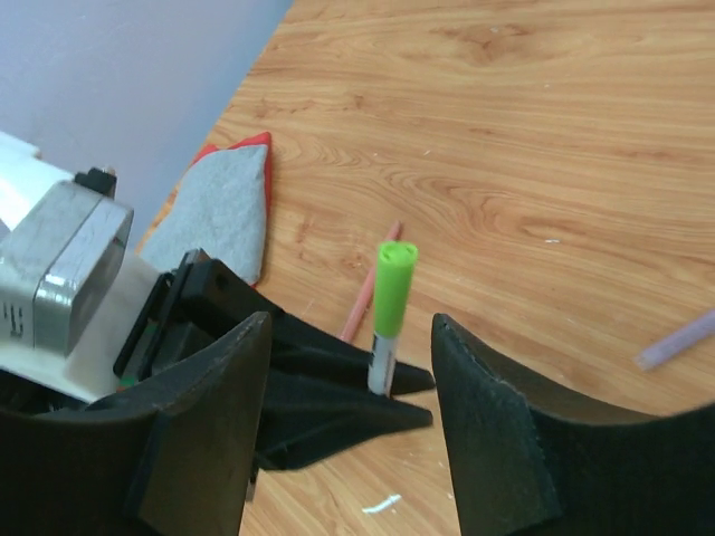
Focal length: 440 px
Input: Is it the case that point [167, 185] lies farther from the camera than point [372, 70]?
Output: Yes.
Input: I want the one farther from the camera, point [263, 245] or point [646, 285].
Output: Point [263, 245].
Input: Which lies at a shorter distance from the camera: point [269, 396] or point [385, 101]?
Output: Point [269, 396].
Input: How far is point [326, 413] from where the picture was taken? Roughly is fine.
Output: Roughly 7 inches.
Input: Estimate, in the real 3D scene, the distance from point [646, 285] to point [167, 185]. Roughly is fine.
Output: Roughly 28 inches.
